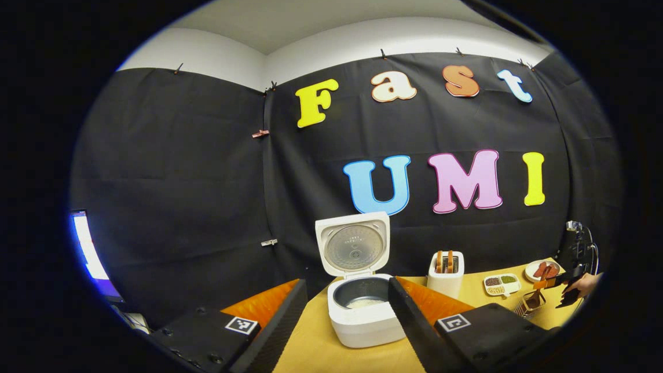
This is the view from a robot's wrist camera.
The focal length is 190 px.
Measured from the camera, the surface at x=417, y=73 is 0.765 m away.
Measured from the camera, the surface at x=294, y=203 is 1.050 m away.
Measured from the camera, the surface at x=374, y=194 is 0.881 m away.
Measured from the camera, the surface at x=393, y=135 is 0.840 m away.
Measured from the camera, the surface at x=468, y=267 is 0.664 m away.
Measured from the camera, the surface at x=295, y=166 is 1.046 m away.
